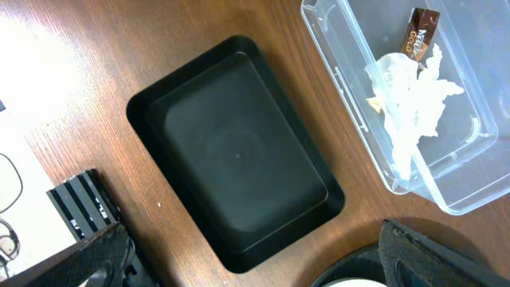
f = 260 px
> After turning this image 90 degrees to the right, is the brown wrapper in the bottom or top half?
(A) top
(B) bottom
(B)
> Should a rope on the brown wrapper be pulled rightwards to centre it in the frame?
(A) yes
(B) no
(B)
